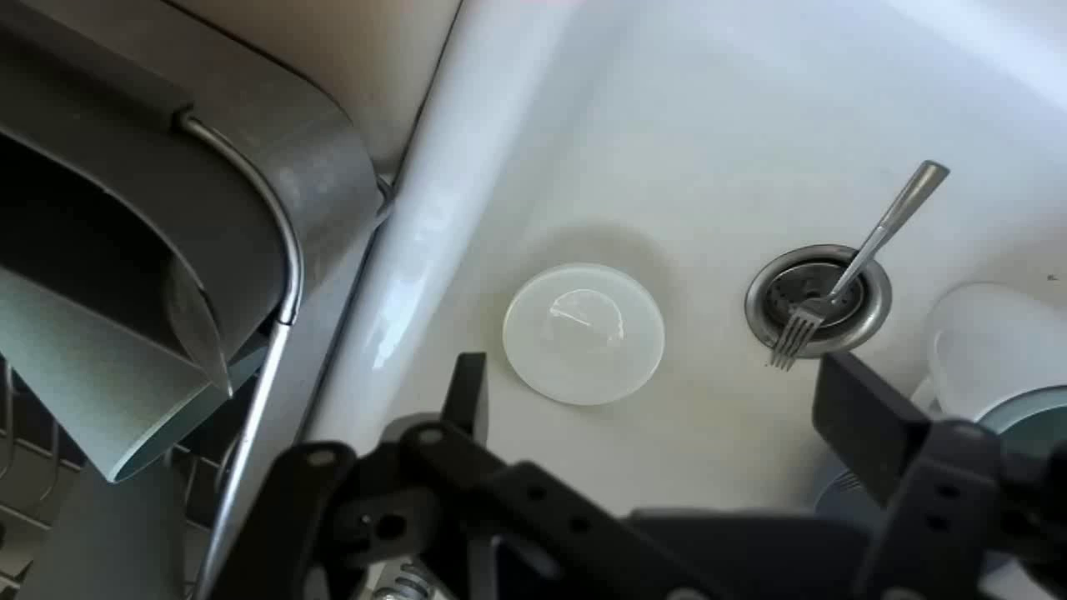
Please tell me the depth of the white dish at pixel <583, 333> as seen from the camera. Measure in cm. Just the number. 53.6
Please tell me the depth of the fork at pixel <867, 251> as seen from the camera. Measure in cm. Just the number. 47.9
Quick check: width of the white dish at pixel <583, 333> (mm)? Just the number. 138
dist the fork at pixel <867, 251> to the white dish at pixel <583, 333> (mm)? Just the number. 235
